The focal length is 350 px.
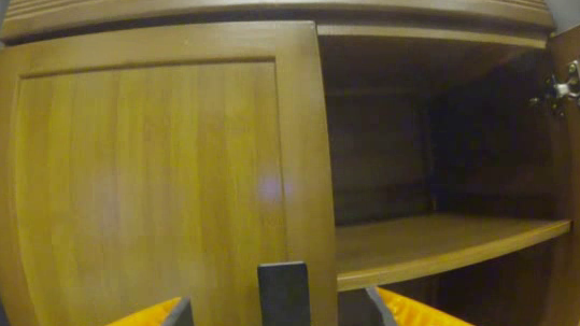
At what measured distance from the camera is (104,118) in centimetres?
24.6

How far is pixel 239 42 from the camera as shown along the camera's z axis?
264mm

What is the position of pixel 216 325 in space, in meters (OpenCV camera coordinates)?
(-0.056, 0.149, 0.243)

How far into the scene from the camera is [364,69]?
434 mm

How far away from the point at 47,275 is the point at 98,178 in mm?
114

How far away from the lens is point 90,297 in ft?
0.763

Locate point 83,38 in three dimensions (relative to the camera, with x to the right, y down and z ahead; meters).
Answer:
(-0.183, -0.122, 0.246)

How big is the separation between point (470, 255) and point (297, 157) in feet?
0.660

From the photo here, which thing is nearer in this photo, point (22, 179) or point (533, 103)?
point (22, 179)

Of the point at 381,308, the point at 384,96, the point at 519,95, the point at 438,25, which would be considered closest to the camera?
the point at 381,308

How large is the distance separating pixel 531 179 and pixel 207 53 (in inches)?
16.44

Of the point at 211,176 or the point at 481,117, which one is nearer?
the point at 211,176

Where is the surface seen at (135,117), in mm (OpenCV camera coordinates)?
(-122, -39, 250)

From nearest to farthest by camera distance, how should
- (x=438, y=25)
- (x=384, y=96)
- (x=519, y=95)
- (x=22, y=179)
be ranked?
(x=22, y=179)
(x=438, y=25)
(x=519, y=95)
(x=384, y=96)

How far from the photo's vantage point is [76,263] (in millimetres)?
233

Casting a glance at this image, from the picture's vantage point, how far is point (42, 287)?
0.740ft

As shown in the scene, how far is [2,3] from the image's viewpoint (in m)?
0.756

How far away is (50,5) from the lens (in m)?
0.242

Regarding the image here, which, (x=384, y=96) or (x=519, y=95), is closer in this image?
(x=519, y=95)

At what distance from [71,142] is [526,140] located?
1.657ft

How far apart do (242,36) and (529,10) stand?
33.8 centimetres

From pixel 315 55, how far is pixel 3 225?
12.82 inches

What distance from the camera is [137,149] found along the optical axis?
0.814 ft
